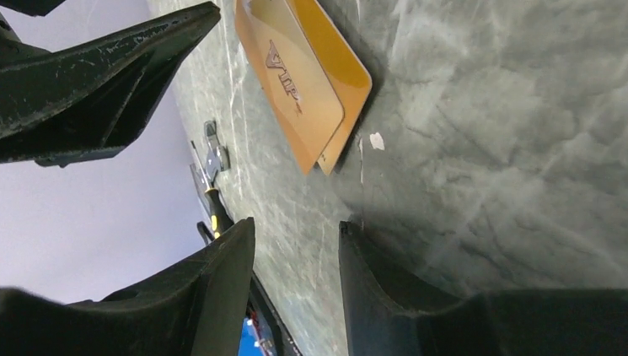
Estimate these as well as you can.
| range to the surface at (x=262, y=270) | 36.8 centimeters |
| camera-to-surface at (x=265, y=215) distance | 27.5 centimeters |
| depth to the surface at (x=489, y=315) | 3.2 centimeters |
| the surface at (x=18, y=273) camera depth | 59.9 centimeters |
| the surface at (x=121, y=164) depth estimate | 60.9 centimeters |
